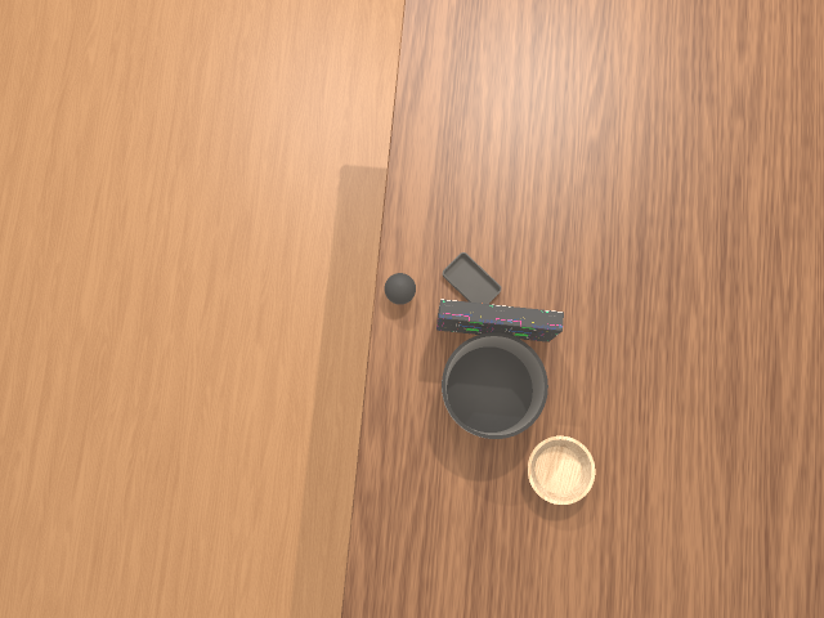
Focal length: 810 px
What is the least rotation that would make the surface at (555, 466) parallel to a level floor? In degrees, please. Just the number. 0
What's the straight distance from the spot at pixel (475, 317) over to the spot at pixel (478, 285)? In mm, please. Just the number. 119
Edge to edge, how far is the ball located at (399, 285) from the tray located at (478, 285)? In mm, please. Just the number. 42
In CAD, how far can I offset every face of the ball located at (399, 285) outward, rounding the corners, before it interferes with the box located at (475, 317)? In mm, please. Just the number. 38
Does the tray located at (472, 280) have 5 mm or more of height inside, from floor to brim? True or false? true
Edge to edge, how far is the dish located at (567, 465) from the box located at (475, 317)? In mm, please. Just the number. 126
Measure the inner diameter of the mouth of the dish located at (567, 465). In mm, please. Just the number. 79
